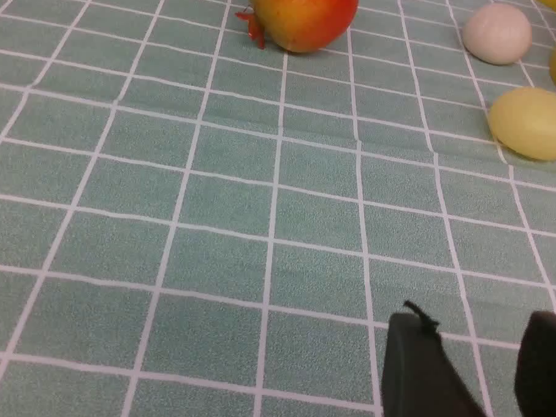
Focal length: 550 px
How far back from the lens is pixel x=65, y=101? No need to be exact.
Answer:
319 millimetres
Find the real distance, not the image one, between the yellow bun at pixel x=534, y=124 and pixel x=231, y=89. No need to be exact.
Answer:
187 millimetres
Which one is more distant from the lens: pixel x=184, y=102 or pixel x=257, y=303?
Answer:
Pixel x=184, y=102
